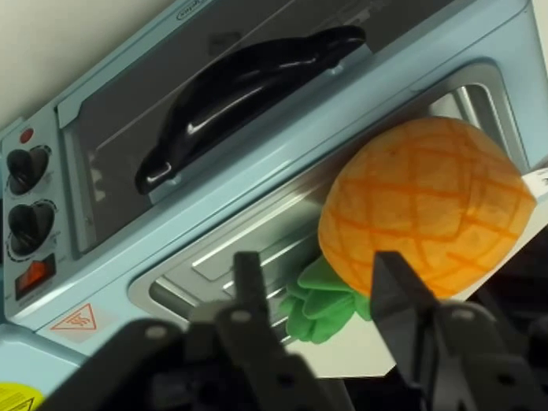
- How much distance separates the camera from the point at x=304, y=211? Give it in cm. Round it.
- 31 cm
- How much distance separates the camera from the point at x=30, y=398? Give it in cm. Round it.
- 34 cm
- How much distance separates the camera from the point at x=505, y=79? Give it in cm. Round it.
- 29 cm
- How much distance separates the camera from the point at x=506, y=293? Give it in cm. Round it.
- 212 cm
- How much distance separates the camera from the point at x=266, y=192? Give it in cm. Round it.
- 29 cm
